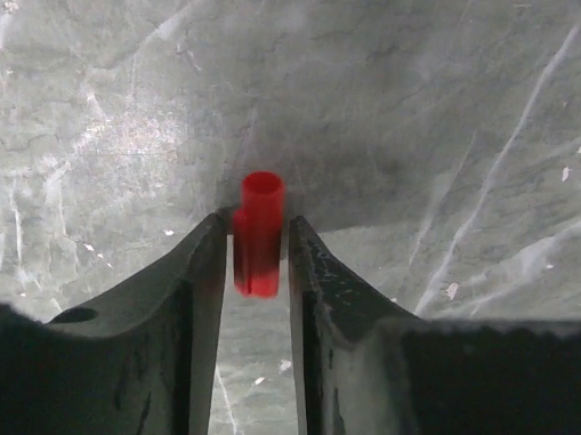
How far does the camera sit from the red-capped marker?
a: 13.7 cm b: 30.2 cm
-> a
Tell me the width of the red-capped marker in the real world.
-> 1.3 cm
